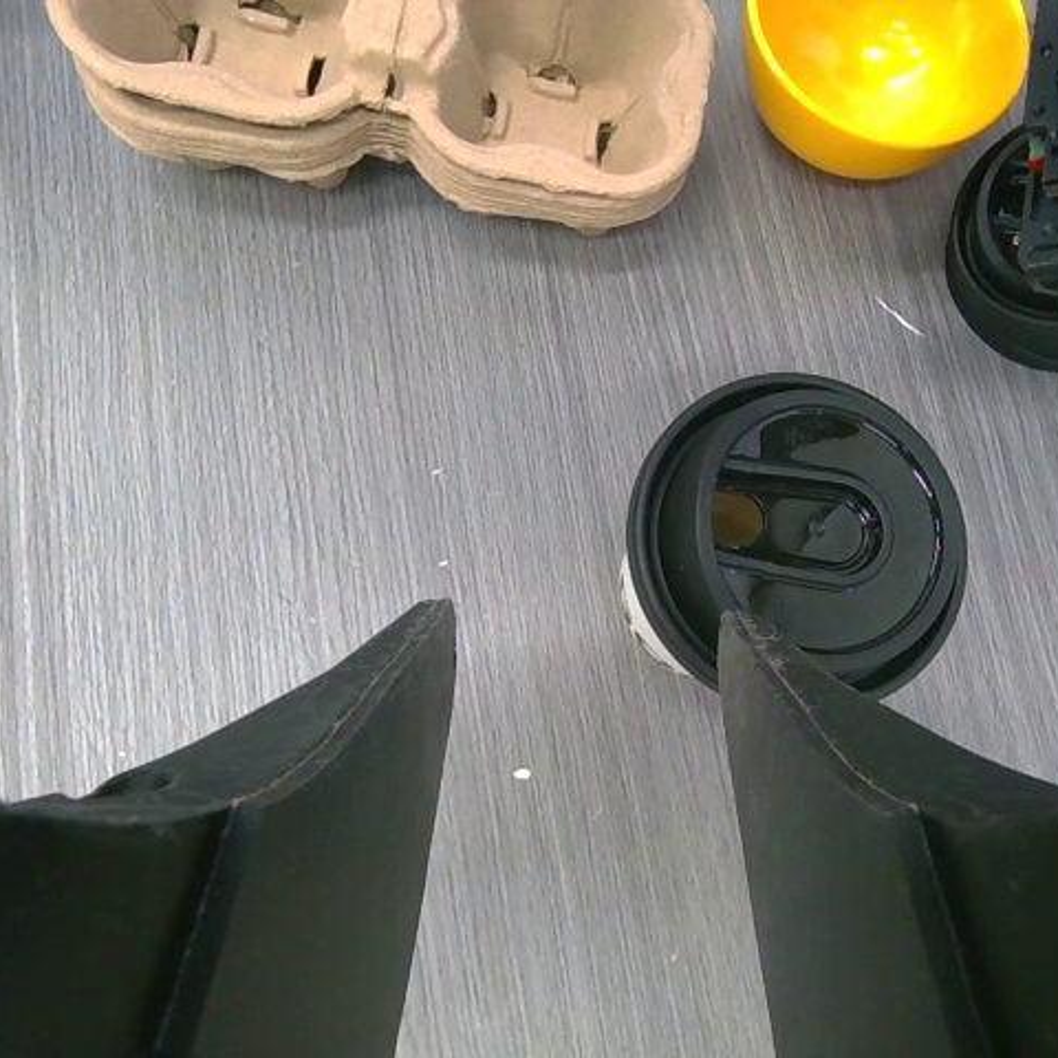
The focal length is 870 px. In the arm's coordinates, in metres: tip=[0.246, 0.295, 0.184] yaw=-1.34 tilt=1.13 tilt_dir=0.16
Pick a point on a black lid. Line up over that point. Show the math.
Black lid: at (794, 505)
Spot straight below the gripper: (518, 692)
Gap right in the image ≈ 0.058 m
Gap up in the image ≈ 0.039 m
Image right, in the arm's axes = (cos(yaw), sin(yaw)) = (cos(-1.34), sin(-1.34)) = (0.229, -0.973)
Image up, in the arm's axes = (-sin(yaw), cos(yaw)) = (0.973, 0.229)
Move = gap right × image right + gap up × image up = 0.058 × (0.229, -0.973) + 0.039 × (0.973, 0.229) = (0.051, -0.048) m
Goal = tip + move = (0.246, 0.295) + (0.051, -0.048) = (0.297, 0.247) m
Length of the move = √(0.051² + (-0.048)²) = 0.070 m
Lined up before the move (within 0.02 m)? 0.070 ≥ 0.02, so no
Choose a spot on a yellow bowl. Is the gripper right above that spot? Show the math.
Yellow bowl: at (871, 87)
Spot straight below the gripper: (518, 692)
Gap right in the image ≈ 0.139 m
Gap up in the image ≈ 0.251 m
Image right, in the arm's axes = (cos(yaw), sin(yaw)) = (cos(-1.34), sin(-1.34)) = (0.229, -0.973)
Image up, in the arm's axes = (-sin(yaw), cos(yaw)) = (0.973, 0.229)
Move = gap right × image right + gap up × image up = 0.139 × (0.229, -0.973) + 0.251 × (0.973, 0.229) = (0.276, -0.078) m
Goal = tip + move = (0.246, 0.295) + (0.276, -0.078) = (0.522, 0.217) m
Length of the move = √(0.276² + (-0.078)²) = 0.287 m
Lined up (within 0.02 m)? 0.287 ≥ 0.02, so no
